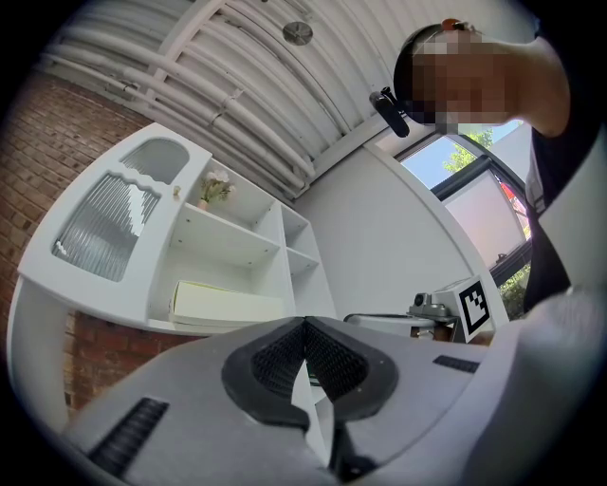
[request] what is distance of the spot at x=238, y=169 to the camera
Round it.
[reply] 1.23 m
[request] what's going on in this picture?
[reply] a fisheye view looking up past a gripper at a white shelf unit with flowers on it, a brick wall, a white ceiling with pipes, and a person with a blurred face on the right.
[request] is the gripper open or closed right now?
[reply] it looks closed
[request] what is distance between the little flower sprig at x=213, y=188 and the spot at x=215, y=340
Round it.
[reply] 0.62 m
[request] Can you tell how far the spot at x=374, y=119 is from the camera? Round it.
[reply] 1.26 m
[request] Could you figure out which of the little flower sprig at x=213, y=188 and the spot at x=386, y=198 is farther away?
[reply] the spot at x=386, y=198
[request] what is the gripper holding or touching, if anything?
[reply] it doesn't appear to be holding anything.
